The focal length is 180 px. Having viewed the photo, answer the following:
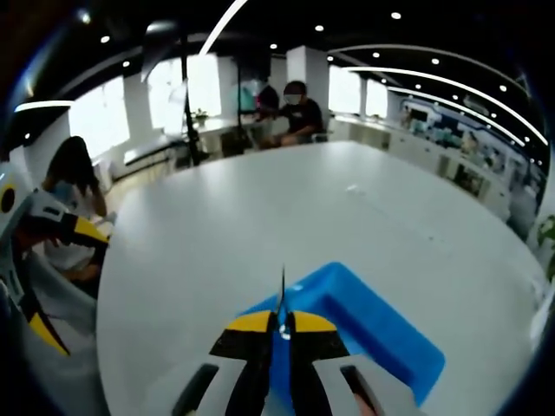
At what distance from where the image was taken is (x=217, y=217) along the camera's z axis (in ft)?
1.133

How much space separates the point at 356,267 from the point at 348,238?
6.2 centimetres

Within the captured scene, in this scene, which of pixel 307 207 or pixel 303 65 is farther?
pixel 303 65

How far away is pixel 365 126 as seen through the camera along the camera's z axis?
2.465 meters

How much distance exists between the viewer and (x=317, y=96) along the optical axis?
302.5cm

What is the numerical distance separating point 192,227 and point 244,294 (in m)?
0.182

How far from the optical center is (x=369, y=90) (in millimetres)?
3843

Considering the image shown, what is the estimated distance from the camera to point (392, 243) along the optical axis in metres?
0.276

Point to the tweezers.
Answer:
(282, 299)

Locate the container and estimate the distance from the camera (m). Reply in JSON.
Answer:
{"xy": [372, 334], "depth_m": 0.144}

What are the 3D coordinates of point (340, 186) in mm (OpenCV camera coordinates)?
(155, -86, 447)

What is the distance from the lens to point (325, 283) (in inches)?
7.29

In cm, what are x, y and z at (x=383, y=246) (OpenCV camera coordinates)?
(17.3, 4.4, 27.0)

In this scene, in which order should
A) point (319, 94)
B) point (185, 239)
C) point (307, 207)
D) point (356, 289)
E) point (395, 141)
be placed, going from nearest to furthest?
point (356, 289), point (185, 239), point (307, 207), point (395, 141), point (319, 94)

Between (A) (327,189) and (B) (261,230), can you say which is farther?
(A) (327,189)

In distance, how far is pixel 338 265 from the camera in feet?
0.580

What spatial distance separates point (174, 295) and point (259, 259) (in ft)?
0.433

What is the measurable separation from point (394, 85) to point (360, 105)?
63.63 inches

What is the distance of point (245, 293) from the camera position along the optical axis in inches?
8.35
